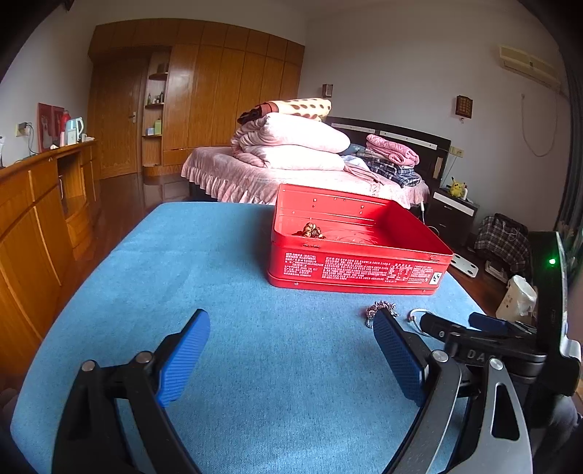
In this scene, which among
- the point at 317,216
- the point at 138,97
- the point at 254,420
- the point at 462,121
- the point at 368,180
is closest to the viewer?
the point at 254,420

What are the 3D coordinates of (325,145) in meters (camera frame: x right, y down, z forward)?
(0.211, -0.639, 1.281)

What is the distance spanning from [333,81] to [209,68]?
1.91 m

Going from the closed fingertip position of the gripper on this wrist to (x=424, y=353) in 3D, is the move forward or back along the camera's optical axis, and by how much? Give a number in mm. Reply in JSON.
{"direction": "back", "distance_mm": 61}

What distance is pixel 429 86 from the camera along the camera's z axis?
1.72 meters

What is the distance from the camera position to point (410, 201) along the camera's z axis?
1834 millimetres

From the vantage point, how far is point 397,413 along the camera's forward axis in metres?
0.13

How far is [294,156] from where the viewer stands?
3.889 ft

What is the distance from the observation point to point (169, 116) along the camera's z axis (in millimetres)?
2423

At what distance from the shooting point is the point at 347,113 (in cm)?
275.8

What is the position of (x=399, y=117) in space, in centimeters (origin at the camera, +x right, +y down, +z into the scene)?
(134.0, -162.0, 219.1)

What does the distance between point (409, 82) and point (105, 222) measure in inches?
141.30

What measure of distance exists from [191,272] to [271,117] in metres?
1.02

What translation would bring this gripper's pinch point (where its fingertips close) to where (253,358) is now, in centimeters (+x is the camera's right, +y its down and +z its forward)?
(-3.2, 5.9, 4.2)

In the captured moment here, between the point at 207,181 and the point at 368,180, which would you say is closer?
the point at 368,180

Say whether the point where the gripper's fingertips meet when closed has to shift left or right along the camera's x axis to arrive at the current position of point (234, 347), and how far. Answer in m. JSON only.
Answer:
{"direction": "left", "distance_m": 0.050}

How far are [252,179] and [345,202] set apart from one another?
77.9cm

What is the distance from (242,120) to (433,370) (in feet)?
4.98

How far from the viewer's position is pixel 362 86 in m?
2.42

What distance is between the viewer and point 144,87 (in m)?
2.20

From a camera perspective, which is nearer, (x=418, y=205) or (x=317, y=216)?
(x=317, y=216)

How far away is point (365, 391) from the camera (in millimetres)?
151

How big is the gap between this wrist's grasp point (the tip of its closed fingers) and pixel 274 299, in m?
0.11

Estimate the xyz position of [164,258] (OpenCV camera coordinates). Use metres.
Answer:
(-0.175, 0.014, 0.274)

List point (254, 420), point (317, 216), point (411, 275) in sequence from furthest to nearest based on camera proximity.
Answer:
point (317, 216) > point (411, 275) > point (254, 420)

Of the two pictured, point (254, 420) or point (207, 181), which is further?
point (207, 181)

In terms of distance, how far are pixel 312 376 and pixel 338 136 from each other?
1464 millimetres
